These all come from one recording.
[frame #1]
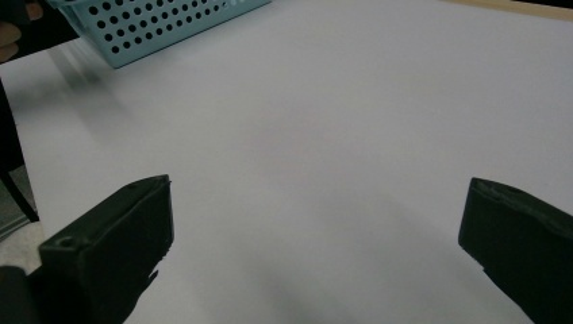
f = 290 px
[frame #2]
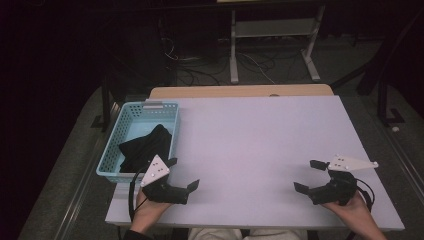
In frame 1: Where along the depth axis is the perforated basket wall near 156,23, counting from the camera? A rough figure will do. ~0.37 metres
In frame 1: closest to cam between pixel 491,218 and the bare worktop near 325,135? pixel 491,218
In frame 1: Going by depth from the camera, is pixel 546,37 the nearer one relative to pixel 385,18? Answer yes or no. yes
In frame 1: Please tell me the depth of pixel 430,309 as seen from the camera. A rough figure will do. ~0.14 metres
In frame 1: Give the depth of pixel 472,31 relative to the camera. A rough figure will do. ~0.32 metres
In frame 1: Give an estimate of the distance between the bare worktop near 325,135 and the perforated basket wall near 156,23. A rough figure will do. ~0.29 metres
